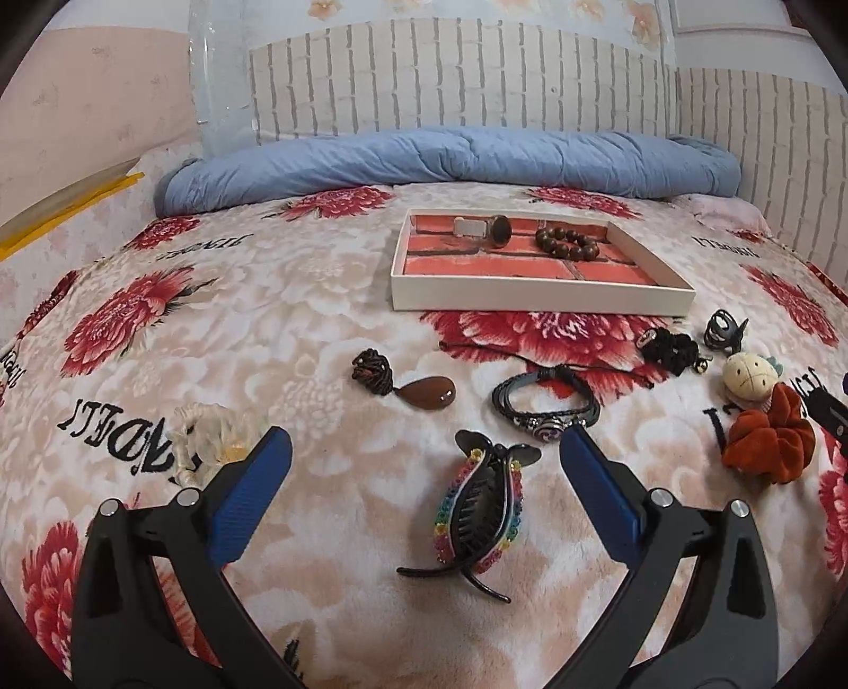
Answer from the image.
Discarding the one that sits higher in the picture, which of the watch at [492, 229] or the brown teardrop pendant at [426, 395] is kept?
Answer: The brown teardrop pendant.
To make 'the watch at [492, 229] is ___ the camera than the brown teardrop pendant at [426, 395]' false, which would you put in the blank, closer to or farther from?
Answer: Closer to.
If a point cloud filter discards everything nearer than a cutoff distance, which of the brown teardrop pendant at [426, 395] or the watch at [492, 229] could survive while the other is cut?
Answer: The watch.
